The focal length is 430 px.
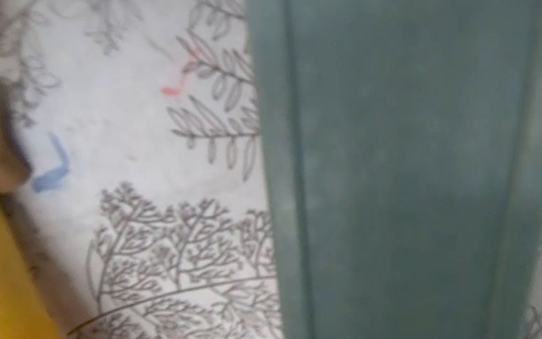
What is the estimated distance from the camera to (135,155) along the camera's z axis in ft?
0.328

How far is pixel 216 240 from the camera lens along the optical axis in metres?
0.100

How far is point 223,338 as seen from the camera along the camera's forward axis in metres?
0.108

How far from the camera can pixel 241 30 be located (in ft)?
0.272

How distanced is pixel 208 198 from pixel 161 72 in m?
0.025

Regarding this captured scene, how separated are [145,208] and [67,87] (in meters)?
0.027

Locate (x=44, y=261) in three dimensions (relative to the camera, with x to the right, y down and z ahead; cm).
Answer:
(-5.0, 2.0, 11.8)

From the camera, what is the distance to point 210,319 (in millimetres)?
108

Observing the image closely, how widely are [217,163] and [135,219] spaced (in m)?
0.024

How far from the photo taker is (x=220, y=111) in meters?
0.090

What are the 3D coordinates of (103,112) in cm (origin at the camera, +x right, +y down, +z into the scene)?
(-3.1, -1.0, 9.9)

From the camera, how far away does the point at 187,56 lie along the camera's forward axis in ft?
0.290

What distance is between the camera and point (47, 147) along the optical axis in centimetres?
10.6

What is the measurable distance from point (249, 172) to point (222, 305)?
0.032m

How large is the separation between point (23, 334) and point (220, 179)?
51mm

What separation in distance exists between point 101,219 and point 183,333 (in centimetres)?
3.1

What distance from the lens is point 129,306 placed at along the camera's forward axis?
0.374ft

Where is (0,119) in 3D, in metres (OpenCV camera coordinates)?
(-0.053, -0.009, 0.107)
